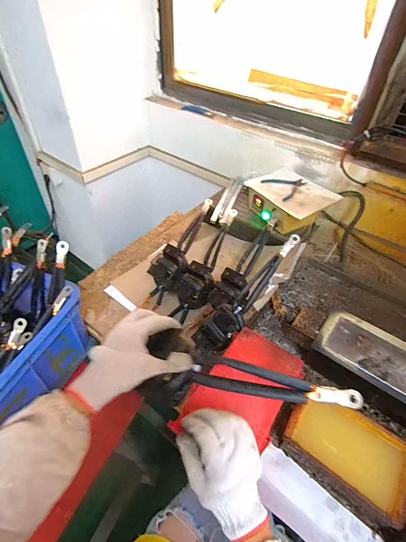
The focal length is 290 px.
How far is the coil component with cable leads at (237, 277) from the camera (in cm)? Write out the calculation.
Edge pixels: (275, 215), (213, 309)
Actual span ≈ 30.2 cm
Apparent span = √((275 - 213)² + (309 - 215)²) = 113 px
Distance = focal length · actual span / apparent span = 290 · 30.2 / 113 = 77.5 cm
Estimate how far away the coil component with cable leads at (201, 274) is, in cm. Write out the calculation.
Edge pixels: (224, 222), (184, 322)
Actual span ≈ 30.4 cm
Apparent span = √((224 - 184)² + (322 - 222)²) = 108 px
Distance = focal length · actual span / apparent span = 290 · 30.4 / 108 = 81.6 cm
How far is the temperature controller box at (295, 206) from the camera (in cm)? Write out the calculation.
Edge pixels: (244, 182), (342, 198)
Actual span ≈ 33.3 cm
Apparent span = √((342 - 244)² + (198 - 182)²) = 99 px
Distance = focal length · actual span / apparent span = 290 · 33.3 / 99 = 97.5 cm
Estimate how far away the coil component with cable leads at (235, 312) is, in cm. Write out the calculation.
Edge pixels: (294, 233), (199, 352)
Actual span ≈ 34.2 cm
Apparent span = √((294 - 199)² + (352 - 233)²) = 152 px
Distance = focal length · actual span / apparent span = 290 · 34.2 / 152 = 65.2 cm
